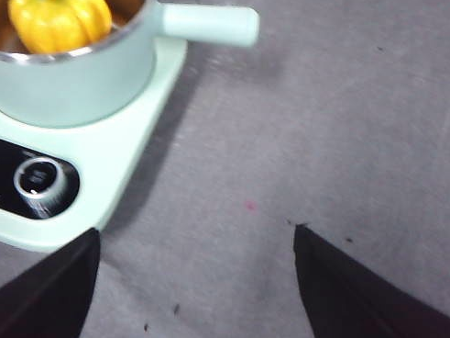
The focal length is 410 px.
**Question:** With x increasing rightward, is the step dx from the steamer to the image centre positive?
**Answer:** yes

**Question:** After a vertical cut through the gripper's center, which piece, right or left, should I keep to get rid of the yellow pumpkin?
**Answer:** right

**Question:** If I pad the canvas so the steamer ends up centred, which side needs no padding, right or left?
**Answer:** right

